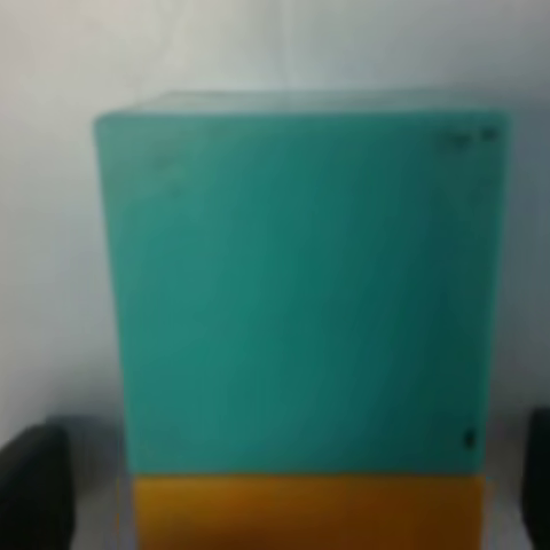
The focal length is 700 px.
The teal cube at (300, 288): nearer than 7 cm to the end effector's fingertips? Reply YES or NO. YES
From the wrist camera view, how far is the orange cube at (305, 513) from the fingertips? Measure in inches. approx 1.1 in
